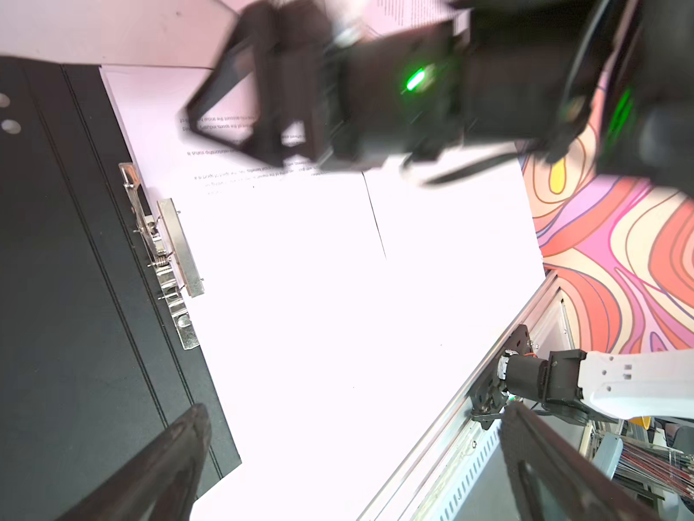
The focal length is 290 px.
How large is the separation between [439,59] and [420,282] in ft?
0.951

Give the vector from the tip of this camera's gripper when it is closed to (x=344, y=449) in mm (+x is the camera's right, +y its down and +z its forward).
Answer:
(-4, 138, 218)

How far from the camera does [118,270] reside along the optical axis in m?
0.211

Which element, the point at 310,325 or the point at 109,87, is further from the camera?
the point at 310,325

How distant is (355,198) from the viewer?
336mm

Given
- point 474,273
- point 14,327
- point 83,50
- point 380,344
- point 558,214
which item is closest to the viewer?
point 14,327

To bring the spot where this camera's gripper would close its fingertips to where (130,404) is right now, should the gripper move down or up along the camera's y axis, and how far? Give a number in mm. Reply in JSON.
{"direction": "down", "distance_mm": 45}

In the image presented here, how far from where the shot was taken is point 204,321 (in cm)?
24.1

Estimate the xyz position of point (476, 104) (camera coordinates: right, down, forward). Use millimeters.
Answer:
(63, -71, 139)

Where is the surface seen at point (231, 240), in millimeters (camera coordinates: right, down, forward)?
(-100, -17, 256)

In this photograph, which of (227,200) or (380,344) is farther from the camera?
(380,344)

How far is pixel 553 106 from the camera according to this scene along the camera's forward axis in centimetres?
12.7

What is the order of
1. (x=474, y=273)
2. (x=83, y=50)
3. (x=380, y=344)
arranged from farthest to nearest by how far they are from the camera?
(x=474, y=273) > (x=380, y=344) > (x=83, y=50)

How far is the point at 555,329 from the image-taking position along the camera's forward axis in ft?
2.097

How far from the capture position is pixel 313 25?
131mm

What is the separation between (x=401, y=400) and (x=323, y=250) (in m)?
0.204

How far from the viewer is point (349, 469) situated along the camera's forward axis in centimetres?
31.5

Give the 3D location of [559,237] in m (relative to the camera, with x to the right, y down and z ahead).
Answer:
(0.473, -0.048, 0.636)

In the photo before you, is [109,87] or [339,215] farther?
[339,215]

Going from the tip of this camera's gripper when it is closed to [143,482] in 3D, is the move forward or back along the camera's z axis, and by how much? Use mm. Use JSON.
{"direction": "back", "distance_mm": 22}

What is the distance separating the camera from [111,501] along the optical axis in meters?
0.065

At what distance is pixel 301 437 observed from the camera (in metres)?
0.286

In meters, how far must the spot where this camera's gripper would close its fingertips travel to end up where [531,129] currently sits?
0.146

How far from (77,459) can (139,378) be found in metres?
0.052

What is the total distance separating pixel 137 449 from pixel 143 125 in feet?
0.725

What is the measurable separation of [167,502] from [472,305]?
0.454m

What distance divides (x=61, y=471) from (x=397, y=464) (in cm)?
31.0
